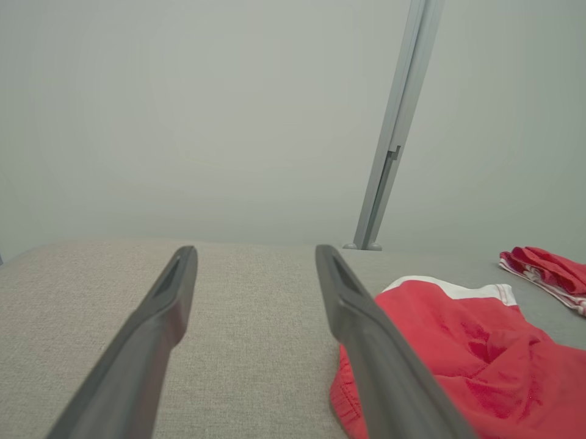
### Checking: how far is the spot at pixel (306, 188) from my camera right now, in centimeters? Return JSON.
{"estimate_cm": 74.2}

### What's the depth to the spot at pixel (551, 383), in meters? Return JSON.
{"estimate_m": 0.223}

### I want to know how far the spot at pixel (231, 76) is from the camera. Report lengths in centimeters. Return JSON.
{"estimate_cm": 61.7}

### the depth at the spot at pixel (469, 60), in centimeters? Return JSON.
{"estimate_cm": 68.7}

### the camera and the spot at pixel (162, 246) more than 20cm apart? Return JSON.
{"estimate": true}

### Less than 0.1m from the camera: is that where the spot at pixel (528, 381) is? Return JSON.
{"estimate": false}

